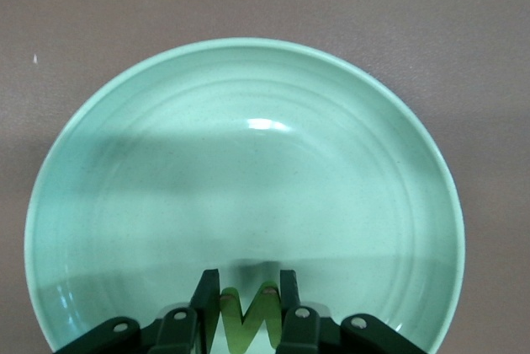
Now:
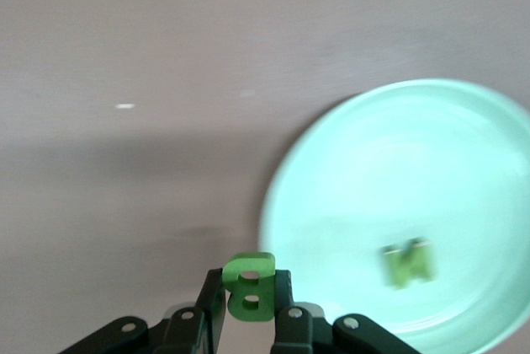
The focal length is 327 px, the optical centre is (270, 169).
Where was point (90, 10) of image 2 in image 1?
out of view
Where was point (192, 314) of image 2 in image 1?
on the gripper
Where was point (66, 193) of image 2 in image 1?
out of view
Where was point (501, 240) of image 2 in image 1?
[396, 274]
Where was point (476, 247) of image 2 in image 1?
[363, 281]
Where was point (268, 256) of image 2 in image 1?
moved
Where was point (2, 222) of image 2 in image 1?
out of view
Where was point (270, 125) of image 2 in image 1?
[77, 102]
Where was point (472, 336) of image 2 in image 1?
out of view
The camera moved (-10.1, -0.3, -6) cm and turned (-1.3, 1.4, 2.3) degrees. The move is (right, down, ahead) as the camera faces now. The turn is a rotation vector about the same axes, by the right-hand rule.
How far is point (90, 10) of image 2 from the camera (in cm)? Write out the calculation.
In image 1: out of view, so can't triangulate
Estimated depth ≈ 20.3 cm
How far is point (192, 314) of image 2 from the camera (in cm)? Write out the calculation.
In image 1: it moves with the camera, so can't triangulate
Estimated depth ≈ 11.6 cm
